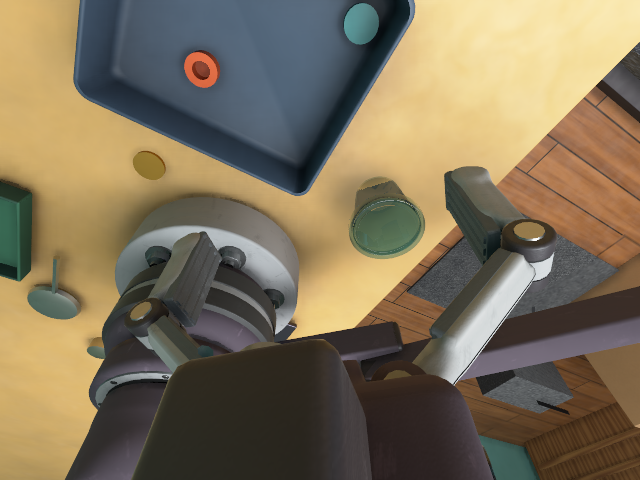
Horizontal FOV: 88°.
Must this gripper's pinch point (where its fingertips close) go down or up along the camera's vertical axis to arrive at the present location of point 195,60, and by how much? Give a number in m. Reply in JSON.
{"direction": "up", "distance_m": 0.112}

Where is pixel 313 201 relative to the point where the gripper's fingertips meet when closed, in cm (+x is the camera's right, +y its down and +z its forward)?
(-0.7, -2.7, 18.3)

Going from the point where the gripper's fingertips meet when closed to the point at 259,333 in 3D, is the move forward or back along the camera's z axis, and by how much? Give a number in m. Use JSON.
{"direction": "forward", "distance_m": 0.126}

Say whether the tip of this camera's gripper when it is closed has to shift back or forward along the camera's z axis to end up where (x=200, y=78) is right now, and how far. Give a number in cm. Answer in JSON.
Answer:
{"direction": "forward", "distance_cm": 10.2}

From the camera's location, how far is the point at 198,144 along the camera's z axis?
229 millimetres

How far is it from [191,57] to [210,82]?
0.059ft

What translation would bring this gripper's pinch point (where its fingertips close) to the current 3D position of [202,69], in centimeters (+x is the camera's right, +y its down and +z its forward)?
(-8.3, -11.1, 10.4)

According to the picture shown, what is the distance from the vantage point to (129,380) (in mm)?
211

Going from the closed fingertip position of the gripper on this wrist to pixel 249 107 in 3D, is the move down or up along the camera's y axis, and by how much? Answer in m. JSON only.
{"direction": "up", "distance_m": 0.091}

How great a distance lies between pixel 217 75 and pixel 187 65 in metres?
0.02

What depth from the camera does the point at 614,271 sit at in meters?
1.56

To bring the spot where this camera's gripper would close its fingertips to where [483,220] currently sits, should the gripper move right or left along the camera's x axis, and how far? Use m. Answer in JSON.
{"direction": "right", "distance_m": 0.044}

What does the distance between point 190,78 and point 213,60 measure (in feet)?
0.07

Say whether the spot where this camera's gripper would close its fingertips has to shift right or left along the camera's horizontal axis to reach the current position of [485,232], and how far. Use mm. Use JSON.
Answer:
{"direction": "right", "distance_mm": 44}

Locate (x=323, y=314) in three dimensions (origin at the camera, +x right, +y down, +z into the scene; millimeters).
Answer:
(4, 93, 415)

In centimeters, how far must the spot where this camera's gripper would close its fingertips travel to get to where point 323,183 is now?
17.6

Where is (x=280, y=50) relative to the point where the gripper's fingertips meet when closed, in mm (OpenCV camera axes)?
(-28, -121, 98)

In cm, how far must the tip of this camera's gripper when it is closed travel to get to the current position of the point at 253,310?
15.3

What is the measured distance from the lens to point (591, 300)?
0.689ft

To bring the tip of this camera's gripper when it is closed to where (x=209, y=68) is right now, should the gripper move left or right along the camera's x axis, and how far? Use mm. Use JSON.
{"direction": "left", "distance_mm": 76}
